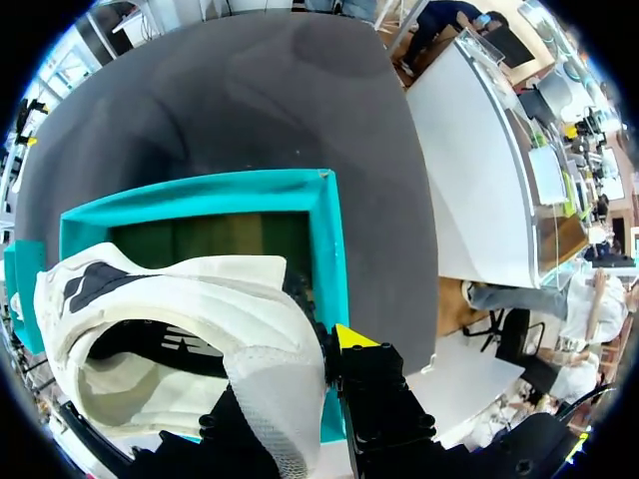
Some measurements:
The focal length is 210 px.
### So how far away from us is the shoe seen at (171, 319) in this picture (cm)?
Around 6.4 centimeters.

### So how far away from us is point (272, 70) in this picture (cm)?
Around 31.3 centimeters.

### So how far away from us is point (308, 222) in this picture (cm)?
Around 30.5 centimeters.

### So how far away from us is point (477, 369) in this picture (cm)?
Around 85.9 centimeters.

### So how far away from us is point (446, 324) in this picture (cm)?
Around 121.8 centimeters.

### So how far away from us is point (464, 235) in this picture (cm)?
Around 77.3 centimeters.

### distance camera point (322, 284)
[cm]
Depth: 23.4 centimeters.

